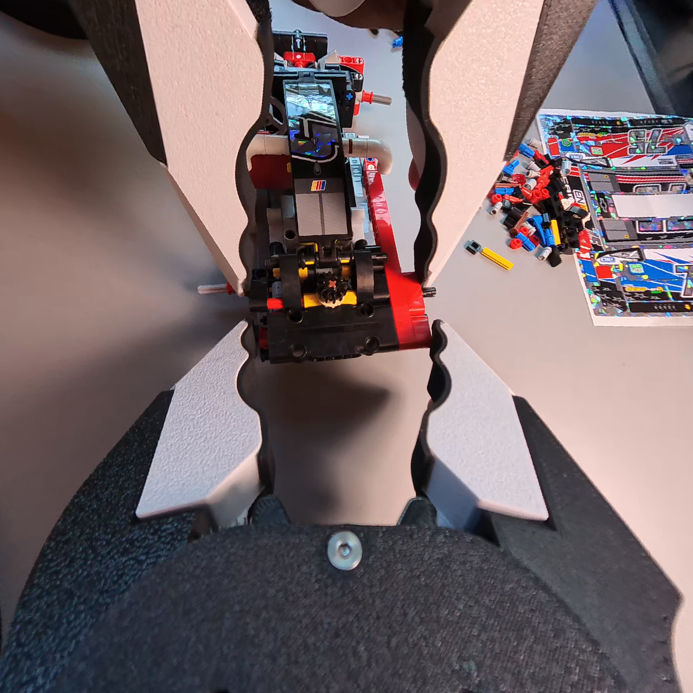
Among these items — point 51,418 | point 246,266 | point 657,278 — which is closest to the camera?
point 246,266

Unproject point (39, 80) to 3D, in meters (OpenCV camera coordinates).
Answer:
(-0.215, -0.186, 0.203)

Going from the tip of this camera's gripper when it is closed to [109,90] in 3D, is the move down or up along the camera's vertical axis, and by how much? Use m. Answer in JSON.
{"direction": "up", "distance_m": 0.169}

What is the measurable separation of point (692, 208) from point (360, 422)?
1.045 feet

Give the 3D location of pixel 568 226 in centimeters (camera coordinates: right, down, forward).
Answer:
(16.3, -8.8, 21.4)

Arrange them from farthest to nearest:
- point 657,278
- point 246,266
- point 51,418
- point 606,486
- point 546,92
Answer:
point 657,278
point 606,486
point 51,418
point 246,266
point 546,92

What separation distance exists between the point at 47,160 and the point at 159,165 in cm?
6.7

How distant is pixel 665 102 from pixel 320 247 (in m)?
0.410

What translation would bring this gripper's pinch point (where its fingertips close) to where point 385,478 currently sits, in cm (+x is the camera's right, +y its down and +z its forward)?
(2.1, 8.6, 0.4)

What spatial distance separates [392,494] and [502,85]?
16.7 centimetres

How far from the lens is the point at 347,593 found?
1.76 inches

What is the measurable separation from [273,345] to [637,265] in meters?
0.274

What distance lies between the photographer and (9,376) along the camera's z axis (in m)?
0.149

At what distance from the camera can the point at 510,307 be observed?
0.198 m

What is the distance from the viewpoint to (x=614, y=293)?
211 millimetres

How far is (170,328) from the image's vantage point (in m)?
0.166

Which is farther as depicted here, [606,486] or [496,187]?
[496,187]

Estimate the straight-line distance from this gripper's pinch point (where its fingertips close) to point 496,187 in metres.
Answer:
0.171

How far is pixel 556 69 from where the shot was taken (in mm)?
73

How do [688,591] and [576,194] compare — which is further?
[576,194]

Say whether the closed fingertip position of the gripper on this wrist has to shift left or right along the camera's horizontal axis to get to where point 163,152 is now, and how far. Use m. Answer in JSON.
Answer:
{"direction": "left", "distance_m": 0.049}

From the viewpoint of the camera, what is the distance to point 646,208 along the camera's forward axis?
9.22 inches

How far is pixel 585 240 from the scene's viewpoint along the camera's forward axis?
21.7cm

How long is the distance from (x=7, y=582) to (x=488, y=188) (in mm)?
250

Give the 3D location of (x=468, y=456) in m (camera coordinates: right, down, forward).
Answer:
(0.029, 0.026, 0.069)

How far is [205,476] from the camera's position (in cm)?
6.5

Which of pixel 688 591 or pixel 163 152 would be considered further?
pixel 688 591
